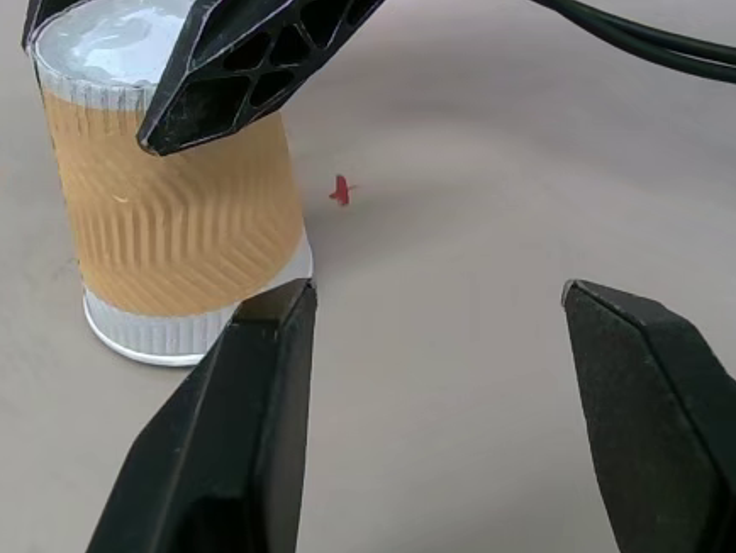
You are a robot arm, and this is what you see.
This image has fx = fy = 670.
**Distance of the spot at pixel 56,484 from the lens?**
17.3 centimeters

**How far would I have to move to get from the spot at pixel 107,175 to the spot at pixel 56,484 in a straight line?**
8.0 centimeters

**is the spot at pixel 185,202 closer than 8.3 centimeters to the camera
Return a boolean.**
false

